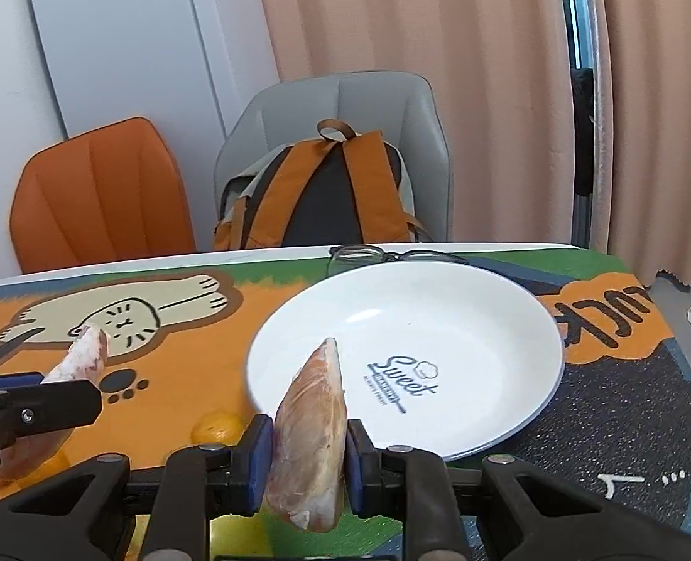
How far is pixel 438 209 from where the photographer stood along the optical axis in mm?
743

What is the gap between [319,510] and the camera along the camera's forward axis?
0.10 m

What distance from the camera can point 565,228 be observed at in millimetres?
1545

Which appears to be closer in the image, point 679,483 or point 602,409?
point 679,483

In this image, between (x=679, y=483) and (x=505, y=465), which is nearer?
(x=505, y=465)

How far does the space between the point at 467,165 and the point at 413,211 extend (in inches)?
33.68

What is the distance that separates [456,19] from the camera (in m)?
1.27

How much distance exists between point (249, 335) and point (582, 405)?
0.894ft

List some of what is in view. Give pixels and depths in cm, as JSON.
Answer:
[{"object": "backpack", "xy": [325, 196], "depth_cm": 74.8}, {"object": "orange", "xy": [218, 428], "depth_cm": 25.3}]

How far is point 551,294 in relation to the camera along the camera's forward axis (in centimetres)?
38.6

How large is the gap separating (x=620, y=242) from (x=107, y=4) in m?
1.79

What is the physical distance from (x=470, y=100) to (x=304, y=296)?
4.169ft

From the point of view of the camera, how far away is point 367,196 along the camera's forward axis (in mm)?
720

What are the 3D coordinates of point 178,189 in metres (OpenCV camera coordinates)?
(-0.387, -0.218, 1.035)

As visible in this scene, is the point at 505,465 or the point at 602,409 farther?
the point at 602,409

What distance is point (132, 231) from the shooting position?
1086 millimetres

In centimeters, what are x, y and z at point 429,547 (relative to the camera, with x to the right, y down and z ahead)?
(1.3, 3.8, 5.9)

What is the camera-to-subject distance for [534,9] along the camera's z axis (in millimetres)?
1205
